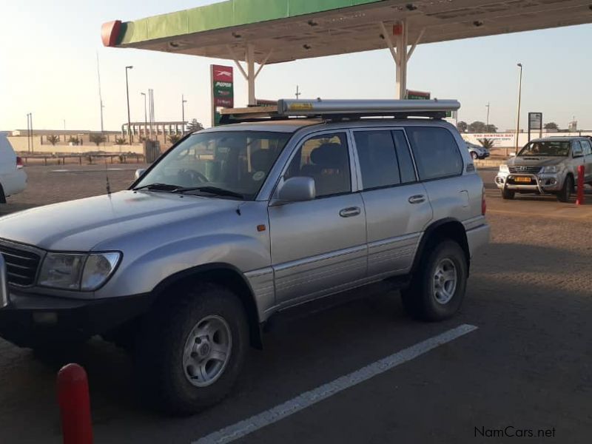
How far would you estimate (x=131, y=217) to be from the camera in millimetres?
4027

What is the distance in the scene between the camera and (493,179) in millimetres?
24469

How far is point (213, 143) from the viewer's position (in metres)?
5.14

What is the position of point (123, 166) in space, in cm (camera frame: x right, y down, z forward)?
(-1054, -341, 3675)

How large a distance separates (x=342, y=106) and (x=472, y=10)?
37.5 feet

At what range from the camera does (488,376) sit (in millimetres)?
4520

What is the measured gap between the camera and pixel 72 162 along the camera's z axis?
4509cm

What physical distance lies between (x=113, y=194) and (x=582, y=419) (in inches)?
153

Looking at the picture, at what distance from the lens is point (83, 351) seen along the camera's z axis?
5023mm

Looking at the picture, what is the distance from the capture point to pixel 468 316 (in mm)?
6070

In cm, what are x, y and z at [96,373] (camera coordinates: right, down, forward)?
(-153, 116, 462)

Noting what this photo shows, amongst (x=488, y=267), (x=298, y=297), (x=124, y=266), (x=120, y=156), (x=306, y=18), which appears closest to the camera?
(x=124, y=266)

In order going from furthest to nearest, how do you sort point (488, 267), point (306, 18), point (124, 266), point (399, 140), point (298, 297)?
point (306, 18) > point (488, 267) > point (399, 140) > point (298, 297) > point (124, 266)

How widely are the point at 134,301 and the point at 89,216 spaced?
0.92 metres

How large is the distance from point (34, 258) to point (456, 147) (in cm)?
432

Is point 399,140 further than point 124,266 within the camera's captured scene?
Yes

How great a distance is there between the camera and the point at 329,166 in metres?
4.96

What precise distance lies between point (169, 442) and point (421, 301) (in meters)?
2.91

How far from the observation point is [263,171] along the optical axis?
457 cm

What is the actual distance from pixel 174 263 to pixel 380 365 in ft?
6.40

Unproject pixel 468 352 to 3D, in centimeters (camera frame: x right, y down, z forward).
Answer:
(144, 109, 502)

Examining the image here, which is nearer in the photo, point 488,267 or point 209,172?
point 209,172

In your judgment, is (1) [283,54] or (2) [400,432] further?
(1) [283,54]
